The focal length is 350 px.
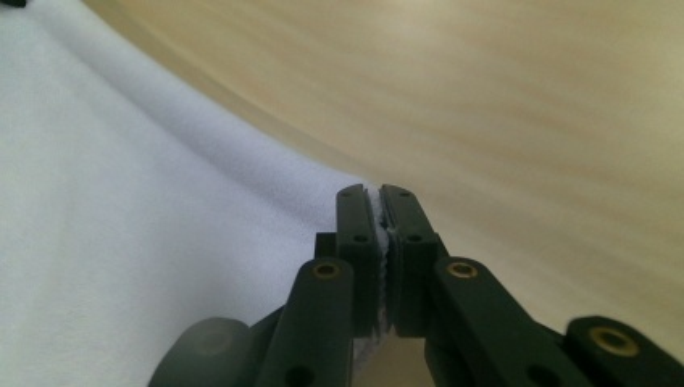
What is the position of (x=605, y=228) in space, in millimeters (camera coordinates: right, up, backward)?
(92, -12, -121)

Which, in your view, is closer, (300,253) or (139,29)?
(300,253)

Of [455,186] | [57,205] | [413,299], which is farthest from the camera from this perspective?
[57,205]

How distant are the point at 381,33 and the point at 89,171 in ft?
0.556

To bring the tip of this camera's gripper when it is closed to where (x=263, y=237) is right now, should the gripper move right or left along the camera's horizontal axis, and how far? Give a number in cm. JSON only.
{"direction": "left", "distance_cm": 3.7}

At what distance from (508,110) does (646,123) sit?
0.160 feet

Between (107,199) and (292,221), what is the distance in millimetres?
105

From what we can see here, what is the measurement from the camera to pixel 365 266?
76 millimetres

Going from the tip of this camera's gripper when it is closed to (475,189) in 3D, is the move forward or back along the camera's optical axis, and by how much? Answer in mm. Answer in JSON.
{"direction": "forward", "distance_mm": 26}

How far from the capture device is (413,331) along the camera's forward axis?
77 mm

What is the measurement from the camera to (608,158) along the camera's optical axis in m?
0.132

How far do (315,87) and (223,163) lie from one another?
6.3 cm

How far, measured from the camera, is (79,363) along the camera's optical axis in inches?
5.01

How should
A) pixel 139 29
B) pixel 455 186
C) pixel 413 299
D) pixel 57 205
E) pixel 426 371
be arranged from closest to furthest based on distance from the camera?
pixel 413 299 → pixel 426 371 → pixel 455 186 → pixel 57 205 → pixel 139 29

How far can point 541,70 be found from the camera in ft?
0.509

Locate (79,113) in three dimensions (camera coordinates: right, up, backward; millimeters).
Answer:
(-149, 45, -199)

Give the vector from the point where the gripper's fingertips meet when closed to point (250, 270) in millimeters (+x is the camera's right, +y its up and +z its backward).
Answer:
(-41, -21, -11)

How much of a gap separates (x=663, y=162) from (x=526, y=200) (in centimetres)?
4.9

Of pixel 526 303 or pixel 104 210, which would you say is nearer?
pixel 526 303

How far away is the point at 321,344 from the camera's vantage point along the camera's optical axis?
0.051 meters

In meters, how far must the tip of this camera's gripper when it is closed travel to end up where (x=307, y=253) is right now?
0.025

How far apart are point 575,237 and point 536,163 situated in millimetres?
32

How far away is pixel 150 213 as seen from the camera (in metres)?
0.159

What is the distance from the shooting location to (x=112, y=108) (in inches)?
7.63

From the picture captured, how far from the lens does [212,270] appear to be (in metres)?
0.131

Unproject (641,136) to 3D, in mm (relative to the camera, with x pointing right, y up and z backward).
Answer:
(114, 22, -132)
